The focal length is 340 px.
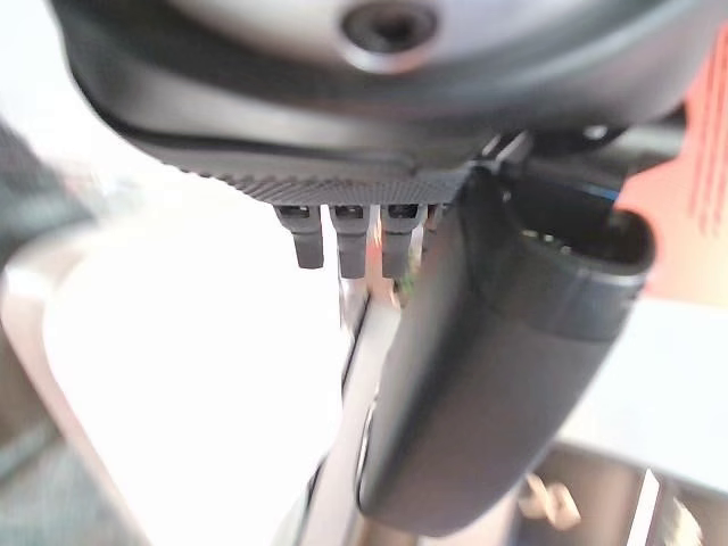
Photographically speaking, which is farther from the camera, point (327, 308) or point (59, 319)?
point (327, 308)

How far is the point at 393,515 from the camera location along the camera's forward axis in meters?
0.08

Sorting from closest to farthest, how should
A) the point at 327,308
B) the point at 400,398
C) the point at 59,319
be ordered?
the point at 400,398, the point at 59,319, the point at 327,308

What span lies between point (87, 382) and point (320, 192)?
0.18 m

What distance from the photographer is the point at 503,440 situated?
6.1 cm

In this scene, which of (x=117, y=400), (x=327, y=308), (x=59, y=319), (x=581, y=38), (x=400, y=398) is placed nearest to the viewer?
(x=581, y=38)

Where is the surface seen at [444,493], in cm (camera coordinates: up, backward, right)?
(-4.4, -7.3, 1.4)

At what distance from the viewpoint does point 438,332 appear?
0.06m

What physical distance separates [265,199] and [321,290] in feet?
0.96

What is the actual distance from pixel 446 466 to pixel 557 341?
0.04m

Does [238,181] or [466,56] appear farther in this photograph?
[238,181]

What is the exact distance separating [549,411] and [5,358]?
26.0cm

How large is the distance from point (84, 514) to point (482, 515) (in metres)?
0.31

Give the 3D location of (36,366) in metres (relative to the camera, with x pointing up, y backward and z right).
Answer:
(-0.039, -0.166, -0.168)

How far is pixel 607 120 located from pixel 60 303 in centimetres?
20.9

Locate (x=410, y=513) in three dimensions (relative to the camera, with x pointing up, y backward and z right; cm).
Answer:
(-5.3, -8.1, 0.7)

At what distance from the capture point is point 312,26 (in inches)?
1.60

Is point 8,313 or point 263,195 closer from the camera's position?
point 263,195

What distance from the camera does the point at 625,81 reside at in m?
0.04

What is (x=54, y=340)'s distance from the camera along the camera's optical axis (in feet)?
0.51

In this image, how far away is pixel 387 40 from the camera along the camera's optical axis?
0.04 metres

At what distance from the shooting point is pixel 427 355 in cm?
6.0

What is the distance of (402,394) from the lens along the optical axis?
0.07 metres
